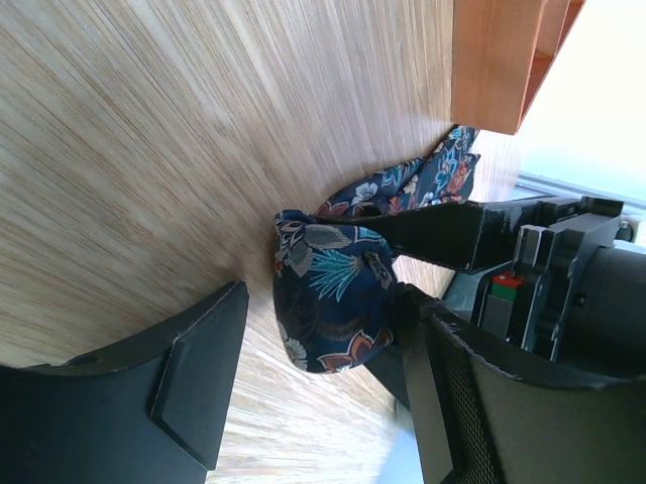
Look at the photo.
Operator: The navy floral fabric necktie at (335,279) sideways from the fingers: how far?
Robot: right by 6 mm
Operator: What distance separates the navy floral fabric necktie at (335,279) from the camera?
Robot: 127 mm
